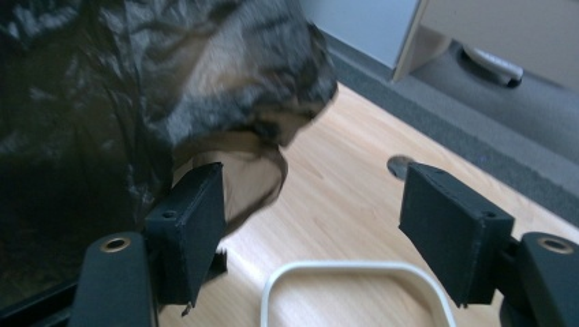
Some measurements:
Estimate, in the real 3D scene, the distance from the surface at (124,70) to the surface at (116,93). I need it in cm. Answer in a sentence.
The vector from the surface at (124,70) to the surface at (116,93) has a length of 0.7 cm.
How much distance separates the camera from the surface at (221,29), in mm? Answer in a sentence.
The surface at (221,29) lies at roughly 90 mm from the camera.
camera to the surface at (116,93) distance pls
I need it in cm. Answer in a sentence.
From where the picture was taken, the surface at (116,93) is about 9.0 cm away.
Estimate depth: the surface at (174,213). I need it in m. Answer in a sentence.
The surface at (174,213) lies at roughly 0.068 m from the camera.
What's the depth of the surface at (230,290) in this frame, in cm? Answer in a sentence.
Looking through the camera, the surface at (230,290) is about 29.4 cm away.
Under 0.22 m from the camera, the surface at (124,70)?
Yep
